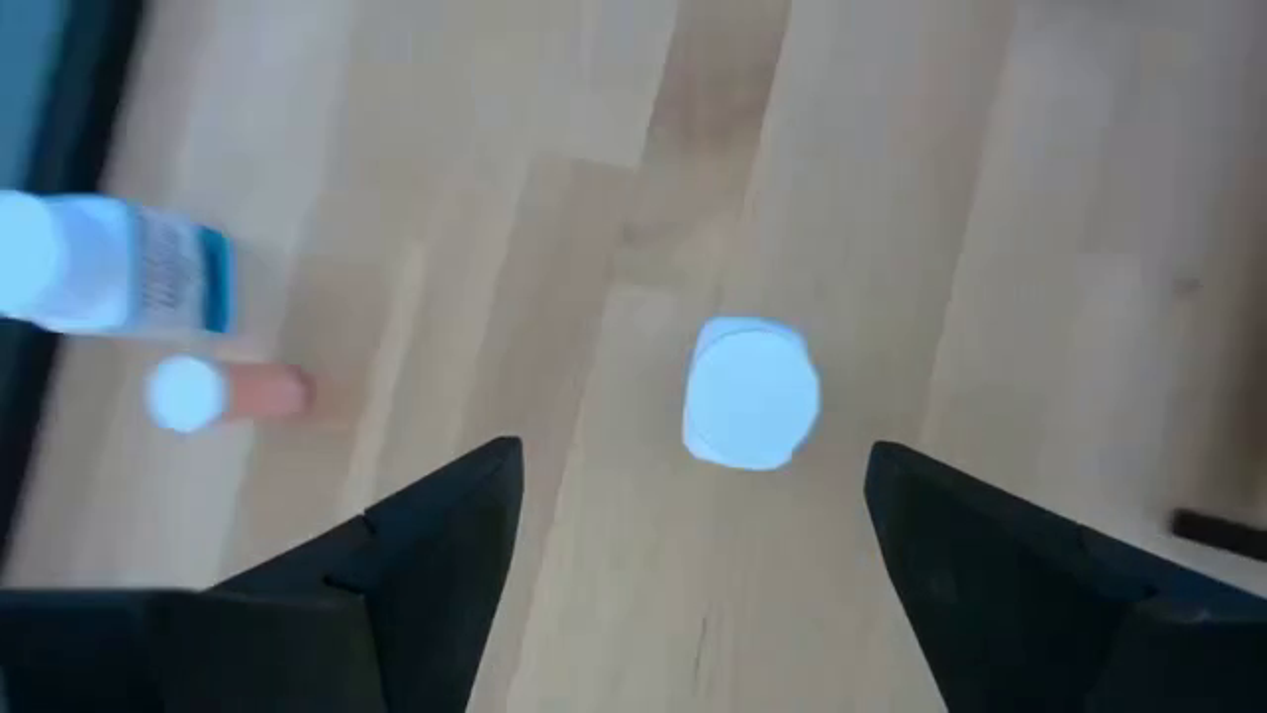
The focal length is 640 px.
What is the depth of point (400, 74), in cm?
28.7
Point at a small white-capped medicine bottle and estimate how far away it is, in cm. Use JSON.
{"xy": [115, 270], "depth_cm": 22.4}
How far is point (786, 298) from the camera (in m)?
0.271
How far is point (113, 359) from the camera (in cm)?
29.2
